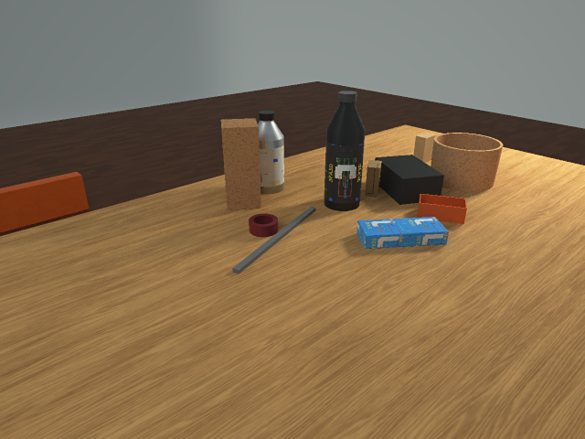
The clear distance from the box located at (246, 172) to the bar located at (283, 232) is 8.0 cm.
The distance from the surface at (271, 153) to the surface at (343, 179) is 15.1 cm.
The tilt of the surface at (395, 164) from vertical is 90°.
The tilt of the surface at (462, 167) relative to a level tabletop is 89°.
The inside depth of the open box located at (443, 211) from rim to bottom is 2.8 cm.
